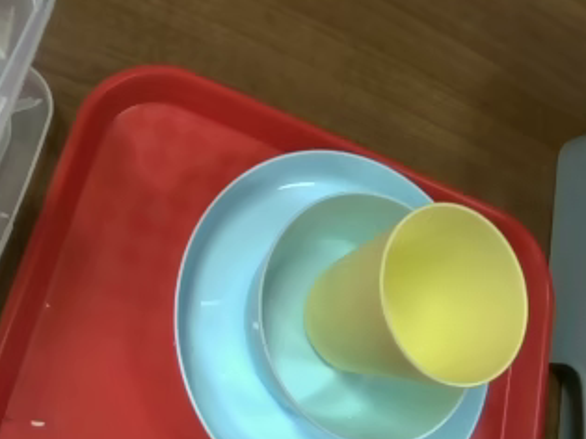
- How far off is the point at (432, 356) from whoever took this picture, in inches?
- 10.1 in.
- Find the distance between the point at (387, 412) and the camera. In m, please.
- 0.297 m.
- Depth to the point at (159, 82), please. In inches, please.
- 12.4 in.
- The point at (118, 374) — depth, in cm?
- 27.3 cm.
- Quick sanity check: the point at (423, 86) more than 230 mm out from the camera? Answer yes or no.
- Yes.
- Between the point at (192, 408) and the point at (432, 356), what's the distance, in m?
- 0.115 m.
